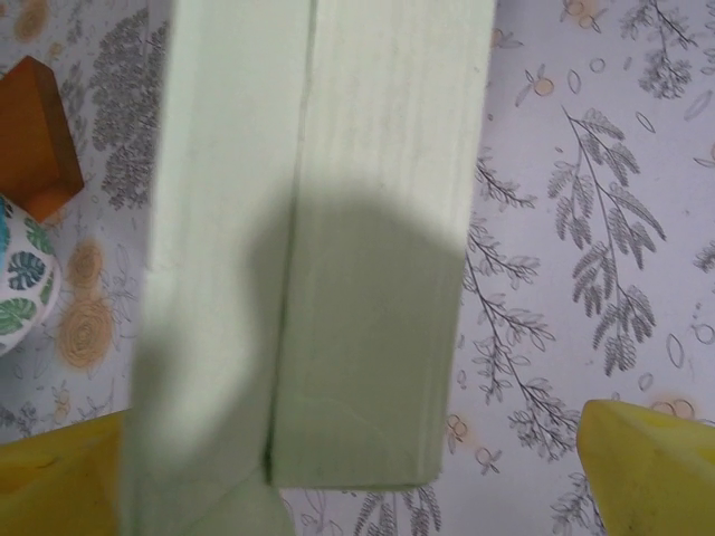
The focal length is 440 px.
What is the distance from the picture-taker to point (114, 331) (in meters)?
0.248

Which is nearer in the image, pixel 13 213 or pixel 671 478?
pixel 671 478

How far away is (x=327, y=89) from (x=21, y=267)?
0.745 feet

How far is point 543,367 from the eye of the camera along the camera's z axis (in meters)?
0.167

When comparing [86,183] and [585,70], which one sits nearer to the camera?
[585,70]

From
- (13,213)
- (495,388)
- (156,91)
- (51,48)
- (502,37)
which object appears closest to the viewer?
(495,388)

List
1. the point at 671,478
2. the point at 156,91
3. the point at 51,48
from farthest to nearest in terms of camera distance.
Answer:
the point at 51,48 → the point at 156,91 → the point at 671,478

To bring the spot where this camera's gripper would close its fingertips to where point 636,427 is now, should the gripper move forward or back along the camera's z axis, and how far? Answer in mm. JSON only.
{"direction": "back", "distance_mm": 18}

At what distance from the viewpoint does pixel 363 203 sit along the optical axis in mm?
83

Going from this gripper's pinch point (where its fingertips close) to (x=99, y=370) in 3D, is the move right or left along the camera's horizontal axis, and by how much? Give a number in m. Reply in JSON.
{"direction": "left", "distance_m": 0.151}

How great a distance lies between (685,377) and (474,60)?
0.137 m

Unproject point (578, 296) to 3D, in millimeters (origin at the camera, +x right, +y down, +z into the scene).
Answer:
(85, 11, 169)

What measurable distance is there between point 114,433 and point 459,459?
132 millimetres

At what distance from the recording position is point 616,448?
3.17 inches

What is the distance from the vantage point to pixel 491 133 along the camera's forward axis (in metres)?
0.196

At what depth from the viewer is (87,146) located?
0.965ft

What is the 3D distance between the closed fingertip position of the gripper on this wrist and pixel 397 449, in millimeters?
9

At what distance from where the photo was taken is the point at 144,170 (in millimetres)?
269

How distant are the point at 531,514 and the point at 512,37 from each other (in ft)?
0.670

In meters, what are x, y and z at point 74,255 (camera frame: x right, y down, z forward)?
(-0.183, -0.009, 0.274)

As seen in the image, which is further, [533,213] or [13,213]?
[13,213]

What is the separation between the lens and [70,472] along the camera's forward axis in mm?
68

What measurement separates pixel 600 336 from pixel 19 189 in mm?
344

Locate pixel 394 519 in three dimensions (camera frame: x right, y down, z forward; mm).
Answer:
(13, 101, 174)

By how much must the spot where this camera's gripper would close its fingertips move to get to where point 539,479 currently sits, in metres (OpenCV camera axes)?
(0.064, 0.044, 0.066)

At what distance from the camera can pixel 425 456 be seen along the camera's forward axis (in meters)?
0.089

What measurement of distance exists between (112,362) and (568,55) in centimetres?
28.0
